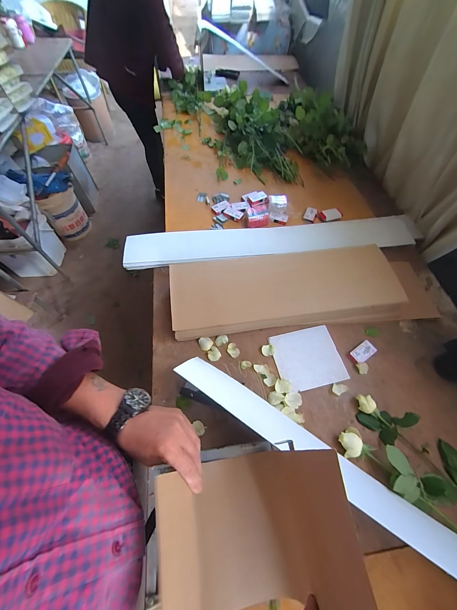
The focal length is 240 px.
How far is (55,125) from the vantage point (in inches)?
66.16

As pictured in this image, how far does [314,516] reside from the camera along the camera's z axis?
0.418m

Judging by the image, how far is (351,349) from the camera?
65.6 cm

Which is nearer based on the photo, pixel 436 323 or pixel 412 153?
pixel 436 323

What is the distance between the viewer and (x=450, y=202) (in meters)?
0.725

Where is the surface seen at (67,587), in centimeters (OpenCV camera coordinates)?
(-13.2, 23.0, 19.6)

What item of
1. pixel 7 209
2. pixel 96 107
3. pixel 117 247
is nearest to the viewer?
pixel 7 209

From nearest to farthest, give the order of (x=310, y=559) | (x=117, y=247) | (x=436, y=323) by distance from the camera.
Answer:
(x=310, y=559) < (x=436, y=323) < (x=117, y=247)

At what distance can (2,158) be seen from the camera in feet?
4.532

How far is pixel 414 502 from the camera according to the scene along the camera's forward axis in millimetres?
471

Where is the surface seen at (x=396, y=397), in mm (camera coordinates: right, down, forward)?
(413, 226, 589)

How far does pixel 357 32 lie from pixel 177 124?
90.3 centimetres

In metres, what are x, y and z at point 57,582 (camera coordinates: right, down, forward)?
(-0.138, 0.224, 0.193)

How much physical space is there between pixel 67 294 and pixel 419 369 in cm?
172.8

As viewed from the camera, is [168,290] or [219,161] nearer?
[168,290]

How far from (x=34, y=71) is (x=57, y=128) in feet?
1.256

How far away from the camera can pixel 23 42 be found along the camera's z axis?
4.659 feet

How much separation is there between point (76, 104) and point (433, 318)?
2626 millimetres

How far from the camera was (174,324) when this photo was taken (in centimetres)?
60.6

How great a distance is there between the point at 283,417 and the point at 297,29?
2443 millimetres

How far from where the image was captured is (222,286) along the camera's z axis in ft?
2.260

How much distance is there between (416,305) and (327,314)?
299 millimetres

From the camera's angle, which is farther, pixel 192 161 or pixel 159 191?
pixel 159 191
